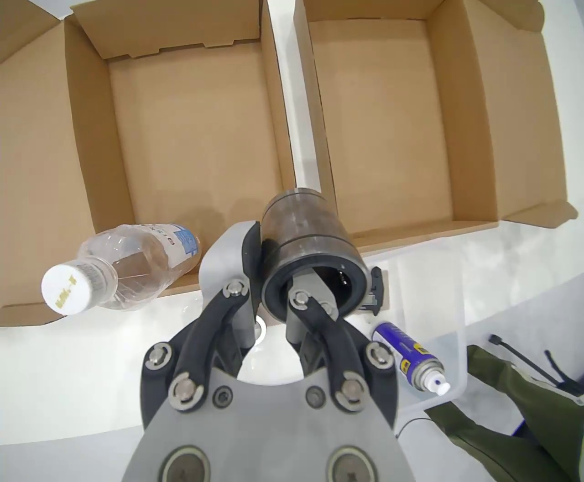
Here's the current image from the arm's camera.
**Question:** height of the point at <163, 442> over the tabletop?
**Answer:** 25.7 cm.

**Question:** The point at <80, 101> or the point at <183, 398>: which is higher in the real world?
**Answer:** The point at <183, 398>.

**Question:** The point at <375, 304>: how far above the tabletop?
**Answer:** 1.9 cm.

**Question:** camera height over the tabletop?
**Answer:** 30.5 cm.

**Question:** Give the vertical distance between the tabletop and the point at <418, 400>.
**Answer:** 9.1 cm.

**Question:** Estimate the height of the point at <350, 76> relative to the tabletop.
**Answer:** 0.0 cm.

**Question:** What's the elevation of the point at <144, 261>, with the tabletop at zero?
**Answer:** 13.8 cm.

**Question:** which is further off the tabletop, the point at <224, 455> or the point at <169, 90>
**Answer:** The point at <224, 455>.

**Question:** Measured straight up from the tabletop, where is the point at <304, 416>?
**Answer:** 25.5 cm.

